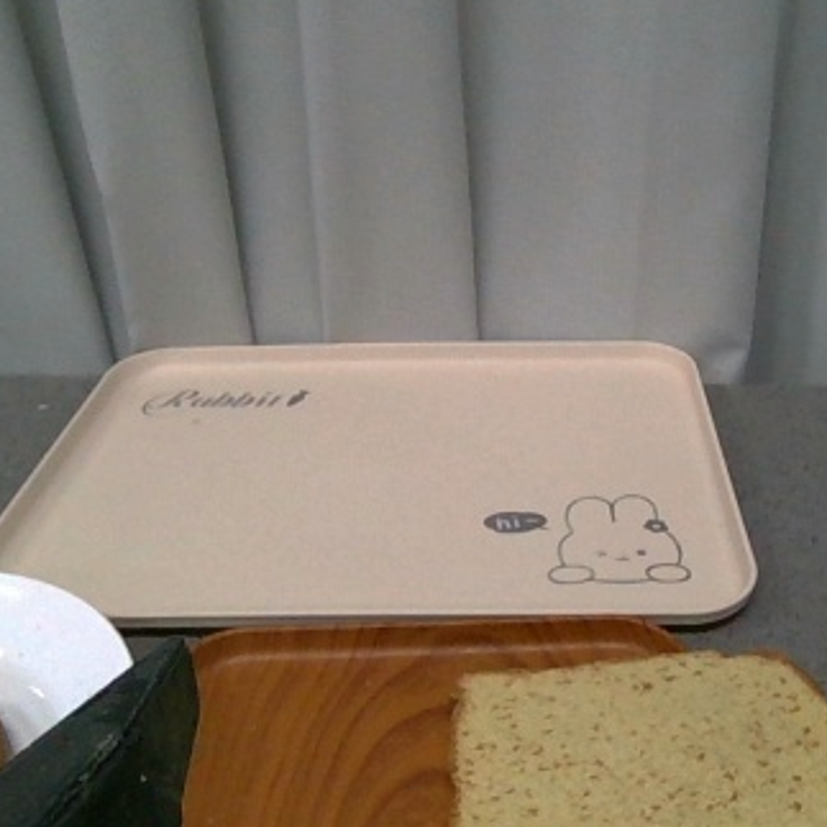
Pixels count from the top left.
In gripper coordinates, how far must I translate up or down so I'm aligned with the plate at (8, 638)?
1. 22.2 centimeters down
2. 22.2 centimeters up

1.

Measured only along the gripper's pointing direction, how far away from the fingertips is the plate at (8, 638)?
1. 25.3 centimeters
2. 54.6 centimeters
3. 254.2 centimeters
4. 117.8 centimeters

1.

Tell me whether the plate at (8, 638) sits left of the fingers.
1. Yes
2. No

1.

